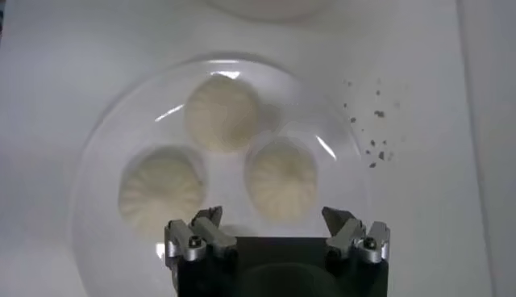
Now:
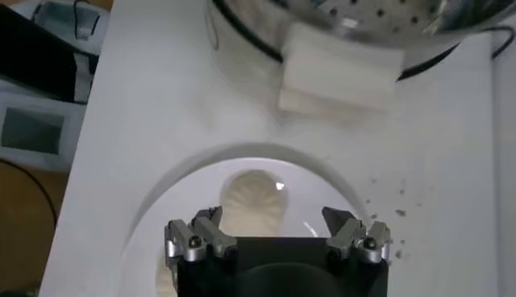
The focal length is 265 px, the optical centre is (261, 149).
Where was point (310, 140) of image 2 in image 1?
[276, 45]
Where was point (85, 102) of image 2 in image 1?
hidden
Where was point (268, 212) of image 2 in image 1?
[239, 123]
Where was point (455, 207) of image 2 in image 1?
[432, 104]
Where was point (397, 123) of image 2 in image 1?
[365, 23]
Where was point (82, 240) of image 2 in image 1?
[18, 176]
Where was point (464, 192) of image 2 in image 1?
[439, 89]
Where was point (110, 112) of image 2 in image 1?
[31, 25]
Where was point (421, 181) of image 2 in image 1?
[396, 81]
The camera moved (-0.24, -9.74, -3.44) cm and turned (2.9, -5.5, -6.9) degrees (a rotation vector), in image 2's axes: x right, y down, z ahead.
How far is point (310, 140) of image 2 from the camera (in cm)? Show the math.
Same point in image 1: (276, 45)
Lens distortion: small
Corrected for the turn = (276, 45) rotated by (-2.9, 5.5, 6.9) degrees = (313, 63)
Parallax in y = 63 − 140 = -77 px
Pixels from centre = 63 − 149 = -86 px
Depth = (focal length × move down − pixels from centre × move ahead) ÷ parallax = (265 × (-9.74) − (-86) × (-3.44)) ÷ (-77) = (-2581.1 − 295.84) ÷ (-77) = -2876.94 ÷ (-77) = 37.4 cm
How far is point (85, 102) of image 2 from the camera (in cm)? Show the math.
Same point in image 1: hidden, so can't triangulate
Depth ≈ 80.9 cm
